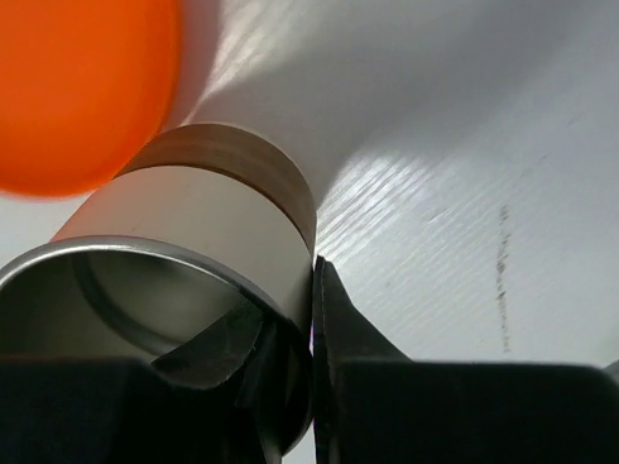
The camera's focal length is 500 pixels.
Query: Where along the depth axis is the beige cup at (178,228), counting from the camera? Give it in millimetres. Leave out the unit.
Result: 111
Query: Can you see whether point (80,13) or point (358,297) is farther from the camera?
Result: point (358,297)
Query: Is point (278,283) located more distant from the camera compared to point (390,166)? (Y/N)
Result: N.
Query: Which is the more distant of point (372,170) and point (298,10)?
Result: point (372,170)
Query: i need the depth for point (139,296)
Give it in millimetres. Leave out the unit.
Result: 157
